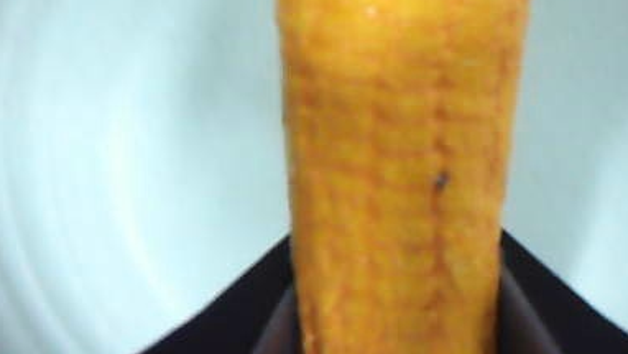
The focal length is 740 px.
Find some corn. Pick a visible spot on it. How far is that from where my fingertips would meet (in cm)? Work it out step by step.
Where the fingertips would meet: at (397, 246), depth ≈ 13.4 cm
Corn: at (403, 170), depth ≈ 9.1 cm
Forward = object depth - fingertip depth = 9.1 - 13.4 = -4.3 cm
Right of the fingertips ≈ 0.1 cm
Down from the fingertips ≈ -1.8 cm
Straight-line distance = sqrt(forward^2 + right^2 + down^2) = sqrt((-4.3)^2 + 0.1^2 + (-1.8)^2) = 4.7 cm
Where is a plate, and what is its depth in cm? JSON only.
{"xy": [38, 124], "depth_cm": 15.8}
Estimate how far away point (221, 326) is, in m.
0.093
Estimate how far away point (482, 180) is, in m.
0.096
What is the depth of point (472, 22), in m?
0.090
